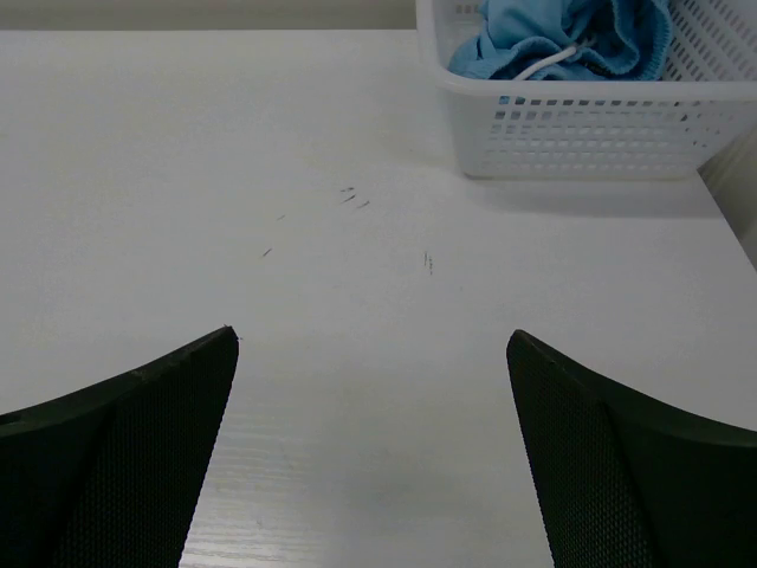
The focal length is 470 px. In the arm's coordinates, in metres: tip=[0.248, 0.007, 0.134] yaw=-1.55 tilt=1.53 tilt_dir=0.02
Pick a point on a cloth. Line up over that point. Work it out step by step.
Cloth: pixel (623, 36)
Going straight down, the gripper lands at: (386, 459)
Error right in the image ≈ 0.210 m
Error up in the image ≈ 0.344 m
Image right, in the arm's axes = (cos(yaw), sin(yaw)) = (cos(-1.55), sin(-1.55)) = (0.021, -1.000)
Image up, in the arm's axes = (-sin(yaw), cos(yaw)) = (1.000, 0.021)
Move = error right × image right + error up × image up = 0.210 × (0.021, -1.000) + 0.344 × (1.000, 0.021) = (0.348, -0.203) m
Target = tip + move = (0.248, 0.007) + (0.348, -0.203) = (0.596, -0.196) m
Distance to move = √(0.348² + (-0.203)²) = 0.403 m
Lined up before the move (within 0.02 m)? 0.403 ≥ 0.02, so no
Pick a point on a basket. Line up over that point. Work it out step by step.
Basket: pixel (516, 129)
Going straight down, the gripper lands at: (386, 459)
Error right in the image ≈ 0.092 m
Error up in the image ≈ 0.208 m
Image right, in the arm's axes = (cos(yaw), sin(yaw)) = (cos(-1.55), sin(-1.55)) = (0.021, -1.000)
Image up, in the arm's axes = (-sin(yaw), cos(yaw)) = (1.000, 0.021)
Move = error right × image right + error up × image up = 0.092 × (0.021, -1.000) + 0.208 × (1.000, 0.021) = (0.210, -0.088) m
Target = tip + move = (0.248, 0.007) + (0.210, -0.088) = (0.458, -0.081) m
Distance to move = √(0.210² + (-0.088)²) = 0.228 m
Lined up before the move (within 0.02 m)? 0.228 ≥ 0.02, so no
